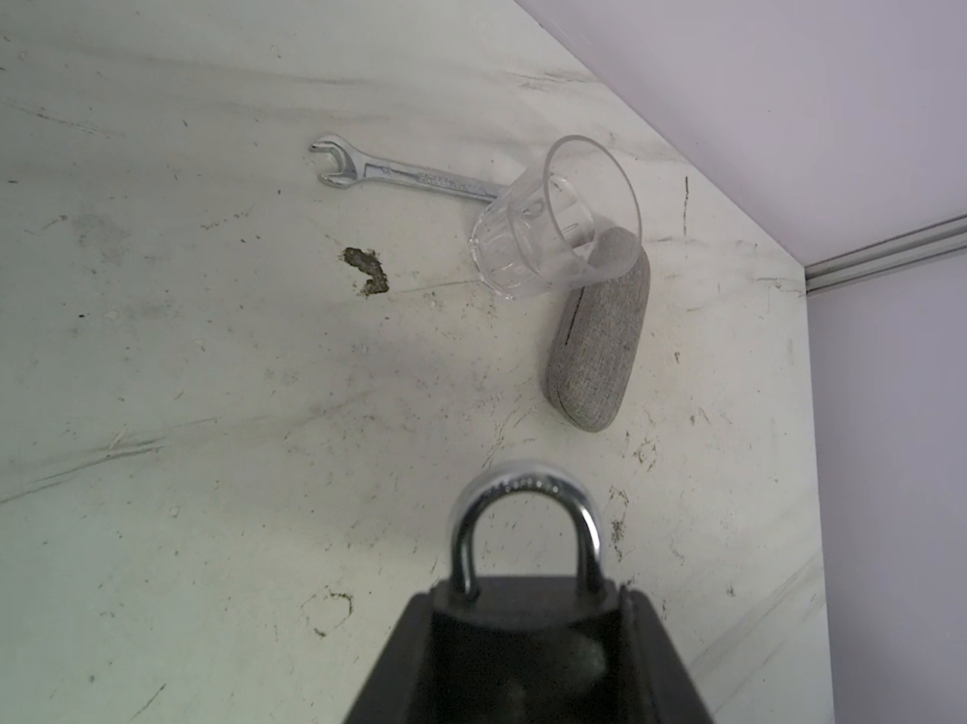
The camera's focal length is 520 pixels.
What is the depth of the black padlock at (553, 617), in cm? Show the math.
Real size ≈ 3.0 cm
Opposite edges: (433, 617), (619, 617)
Size in the image = 619 − 433 = 186 px
Depth = focal length × real size ÷ size in the image = 520 × 3.0 ÷ 186 = 8.4 cm
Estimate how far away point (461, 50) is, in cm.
39.2
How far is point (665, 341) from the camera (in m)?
0.483
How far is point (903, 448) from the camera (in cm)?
61.7
